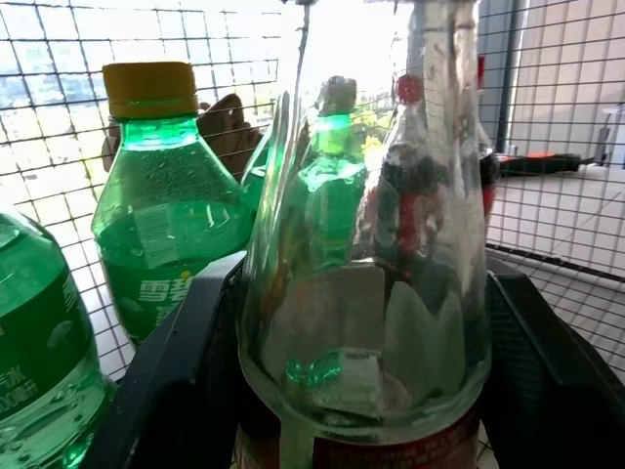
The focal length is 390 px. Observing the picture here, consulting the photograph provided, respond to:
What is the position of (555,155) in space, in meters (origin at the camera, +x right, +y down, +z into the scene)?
(0.338, -0.109, 0.538)

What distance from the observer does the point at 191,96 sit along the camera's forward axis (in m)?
0.136

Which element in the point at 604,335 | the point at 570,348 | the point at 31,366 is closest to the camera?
the point at 570,348

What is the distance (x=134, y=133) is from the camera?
5.12 inches

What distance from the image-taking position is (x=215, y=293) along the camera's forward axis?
0.071 metres

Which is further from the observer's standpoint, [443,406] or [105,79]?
[105,79]

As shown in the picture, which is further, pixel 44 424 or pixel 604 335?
pixel 604 335

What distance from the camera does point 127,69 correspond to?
0.402 feet

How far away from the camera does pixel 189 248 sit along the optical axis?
132mm

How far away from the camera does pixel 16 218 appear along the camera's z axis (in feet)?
0.395

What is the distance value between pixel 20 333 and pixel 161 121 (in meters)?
0.076

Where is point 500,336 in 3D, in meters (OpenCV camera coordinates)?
(0.033, 0.018, 0.068)

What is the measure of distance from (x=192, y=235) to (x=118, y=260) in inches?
1.03

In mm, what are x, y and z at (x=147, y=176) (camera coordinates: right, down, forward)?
(-56, -20, 131)

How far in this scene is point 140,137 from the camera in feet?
0.428

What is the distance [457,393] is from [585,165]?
61.6 centimetres

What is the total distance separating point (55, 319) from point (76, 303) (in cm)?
1.3

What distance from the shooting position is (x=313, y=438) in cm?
6.1

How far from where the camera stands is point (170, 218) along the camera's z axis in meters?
0.131

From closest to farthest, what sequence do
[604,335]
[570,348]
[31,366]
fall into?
[570,348], [31,366], [604,335]

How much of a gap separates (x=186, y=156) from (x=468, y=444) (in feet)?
0.393

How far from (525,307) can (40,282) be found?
0.127 m
